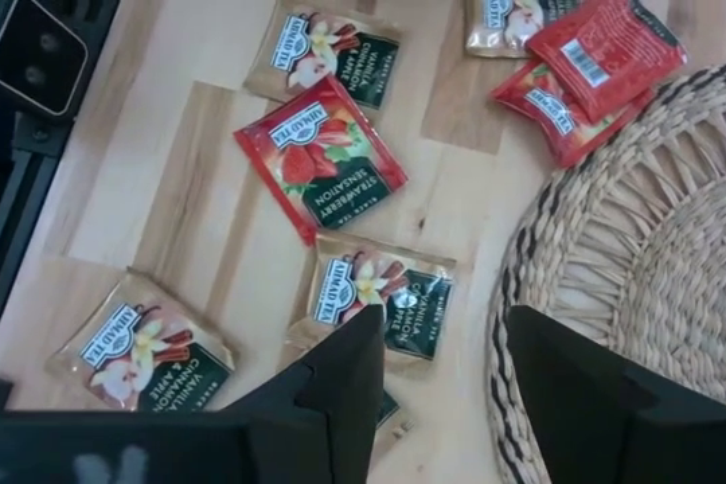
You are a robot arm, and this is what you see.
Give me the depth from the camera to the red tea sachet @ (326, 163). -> It's roughly 23 centimeters from the lens.
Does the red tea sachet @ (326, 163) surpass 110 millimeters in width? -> no
